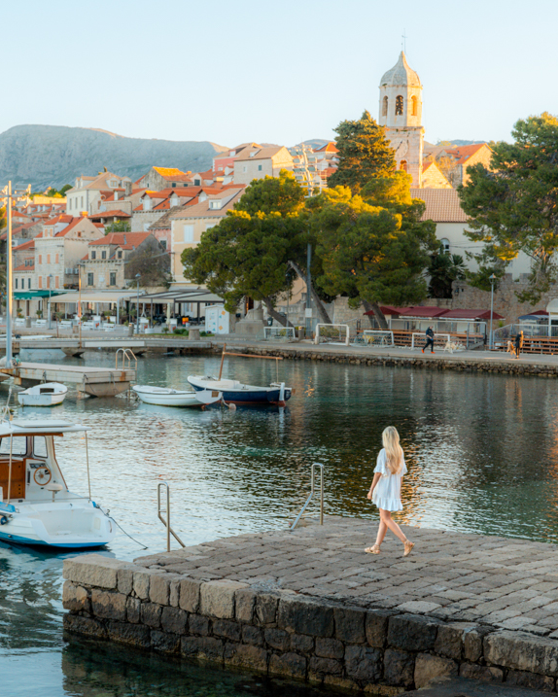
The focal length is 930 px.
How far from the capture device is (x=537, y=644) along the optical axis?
9.03 meters

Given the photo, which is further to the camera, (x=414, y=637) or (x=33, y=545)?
(x=33, y=545)

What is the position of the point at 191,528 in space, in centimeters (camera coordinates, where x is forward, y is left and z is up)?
(1954, 184, -380)

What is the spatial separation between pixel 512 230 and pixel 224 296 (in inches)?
926

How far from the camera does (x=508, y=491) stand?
2417 centimetres

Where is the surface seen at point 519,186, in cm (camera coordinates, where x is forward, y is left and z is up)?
(6528, -1642, 1107)

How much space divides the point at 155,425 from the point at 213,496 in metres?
14.3

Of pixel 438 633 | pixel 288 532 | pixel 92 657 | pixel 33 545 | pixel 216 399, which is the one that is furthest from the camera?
pixel 216 399

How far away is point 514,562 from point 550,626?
295 cm

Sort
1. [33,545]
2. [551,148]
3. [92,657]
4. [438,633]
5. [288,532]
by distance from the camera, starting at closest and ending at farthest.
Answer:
[438,633] → [92,657] → [288,532] → [33,545] → [551,148]

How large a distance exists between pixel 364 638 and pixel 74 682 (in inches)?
152

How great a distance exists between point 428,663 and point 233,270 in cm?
6621

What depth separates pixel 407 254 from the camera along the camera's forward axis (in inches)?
2700

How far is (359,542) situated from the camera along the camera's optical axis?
1358cm

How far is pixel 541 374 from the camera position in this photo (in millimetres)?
57131

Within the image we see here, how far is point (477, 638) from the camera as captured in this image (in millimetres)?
9354

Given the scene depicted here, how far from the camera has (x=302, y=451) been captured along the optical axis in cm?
3035

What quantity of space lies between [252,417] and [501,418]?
10.3m

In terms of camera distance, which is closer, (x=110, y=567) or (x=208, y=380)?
(x=110, y=567)

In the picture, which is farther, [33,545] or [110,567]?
[33,545]

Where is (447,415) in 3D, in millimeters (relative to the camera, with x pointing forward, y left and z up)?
(39329, -7045, -2817)

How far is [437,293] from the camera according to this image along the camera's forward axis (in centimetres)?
7702

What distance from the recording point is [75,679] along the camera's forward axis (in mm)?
11493
